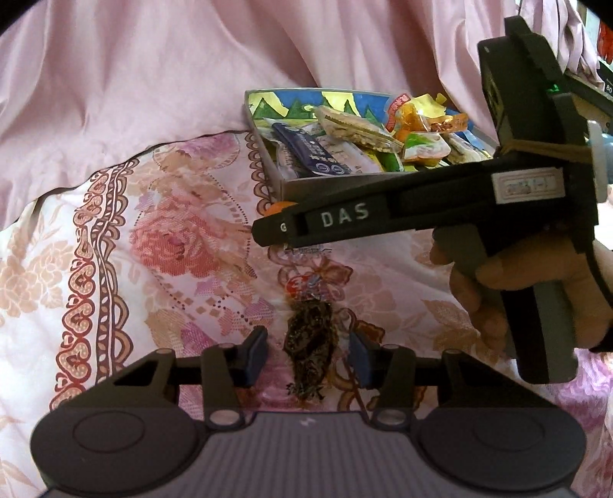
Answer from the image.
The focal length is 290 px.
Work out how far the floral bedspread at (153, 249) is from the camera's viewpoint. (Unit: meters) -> About 0.183 m.
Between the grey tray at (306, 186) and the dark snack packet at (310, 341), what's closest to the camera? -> The dark snack packet.
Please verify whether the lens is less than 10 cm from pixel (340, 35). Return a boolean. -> False
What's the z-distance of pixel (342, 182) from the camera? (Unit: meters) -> About 0.217 m.
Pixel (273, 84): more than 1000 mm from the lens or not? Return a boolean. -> False
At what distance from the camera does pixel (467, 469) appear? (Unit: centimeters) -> About 3.8 cm.
